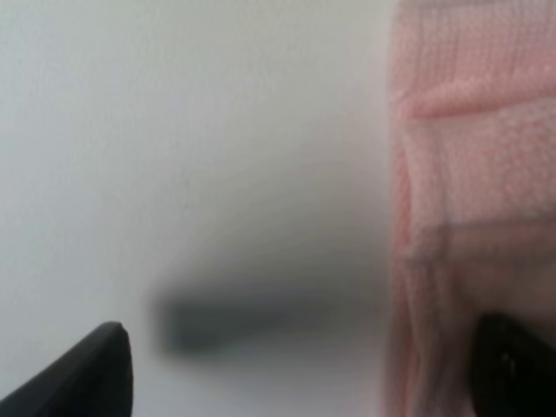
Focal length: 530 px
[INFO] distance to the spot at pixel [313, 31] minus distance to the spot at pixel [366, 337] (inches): -1.0
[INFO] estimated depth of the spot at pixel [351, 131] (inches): 4.1
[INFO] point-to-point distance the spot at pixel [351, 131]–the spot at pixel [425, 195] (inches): 0.8
